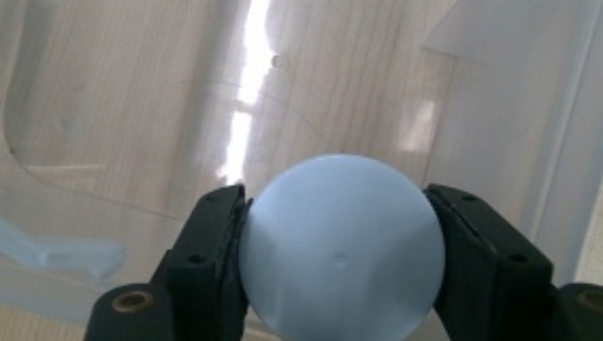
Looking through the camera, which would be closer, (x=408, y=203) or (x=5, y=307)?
(x=408, y=203)

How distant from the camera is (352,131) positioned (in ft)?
0.617

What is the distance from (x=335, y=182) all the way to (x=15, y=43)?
172 mm

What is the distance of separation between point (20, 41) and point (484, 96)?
0.190 meters

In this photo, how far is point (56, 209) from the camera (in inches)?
7.48

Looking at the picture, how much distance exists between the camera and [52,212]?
0.190 metres

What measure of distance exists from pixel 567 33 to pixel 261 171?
133 millimetres

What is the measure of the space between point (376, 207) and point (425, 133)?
4.52 inches

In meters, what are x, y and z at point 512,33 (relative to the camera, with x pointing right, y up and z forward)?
(0.083, 0.054, 0.187)

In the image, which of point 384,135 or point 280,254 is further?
point 384,135

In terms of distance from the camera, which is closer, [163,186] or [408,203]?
[408,203]

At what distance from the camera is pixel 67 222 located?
19.0 cm

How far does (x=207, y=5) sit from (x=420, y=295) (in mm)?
151

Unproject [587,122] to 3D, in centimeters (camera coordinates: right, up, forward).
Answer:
(11.1, 1.8, 18.4)

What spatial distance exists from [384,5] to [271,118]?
6.3 centimetres

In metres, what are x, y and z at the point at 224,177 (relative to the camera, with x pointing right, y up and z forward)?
(-0.032, -0.003, 0.189)

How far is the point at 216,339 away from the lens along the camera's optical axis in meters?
0.072

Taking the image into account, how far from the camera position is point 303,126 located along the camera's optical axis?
18.8cm

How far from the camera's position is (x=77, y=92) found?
18.9 centimetres

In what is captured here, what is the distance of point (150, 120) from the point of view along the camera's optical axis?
0.189m

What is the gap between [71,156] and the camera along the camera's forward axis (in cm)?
19.0
